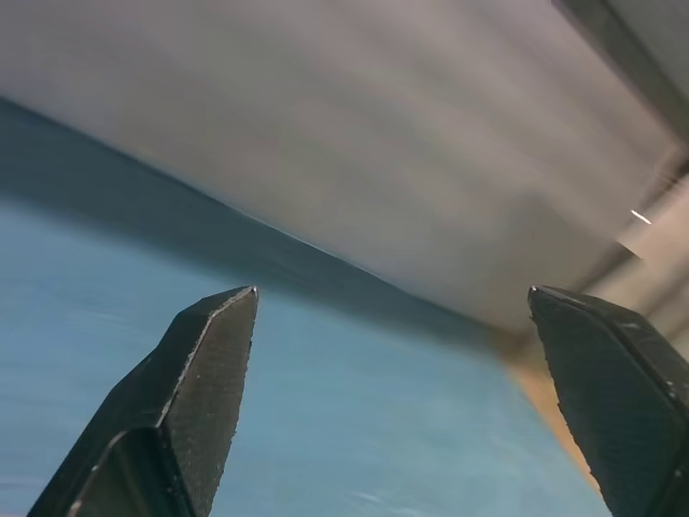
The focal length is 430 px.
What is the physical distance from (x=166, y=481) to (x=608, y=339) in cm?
7.7

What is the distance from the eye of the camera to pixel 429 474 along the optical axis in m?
0.36

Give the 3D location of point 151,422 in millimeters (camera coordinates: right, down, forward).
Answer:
(-27, 23, 59)

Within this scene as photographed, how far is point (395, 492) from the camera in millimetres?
319

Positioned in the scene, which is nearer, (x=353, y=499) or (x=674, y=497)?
(x=674, y=497)

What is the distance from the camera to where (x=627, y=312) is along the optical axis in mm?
79

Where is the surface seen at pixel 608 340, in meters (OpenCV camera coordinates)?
(0.047, 0.014, 0.075)

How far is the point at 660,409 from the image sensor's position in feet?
0.20

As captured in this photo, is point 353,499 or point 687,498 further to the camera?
point 353,499

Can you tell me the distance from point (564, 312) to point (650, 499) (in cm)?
3.5

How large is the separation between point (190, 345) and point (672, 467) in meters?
0.08

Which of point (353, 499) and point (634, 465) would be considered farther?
point (353, 499)

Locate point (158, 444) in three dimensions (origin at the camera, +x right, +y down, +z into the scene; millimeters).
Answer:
(-26, 26, 60)

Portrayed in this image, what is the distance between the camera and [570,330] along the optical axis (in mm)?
87

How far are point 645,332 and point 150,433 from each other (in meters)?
0.08

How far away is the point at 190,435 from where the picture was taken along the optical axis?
0.07 m

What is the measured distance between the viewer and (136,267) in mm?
376

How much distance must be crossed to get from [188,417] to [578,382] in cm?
7.3

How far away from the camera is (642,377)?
0.07 metres

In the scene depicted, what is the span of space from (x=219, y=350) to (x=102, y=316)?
272 millimetres

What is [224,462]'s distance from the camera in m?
0.08
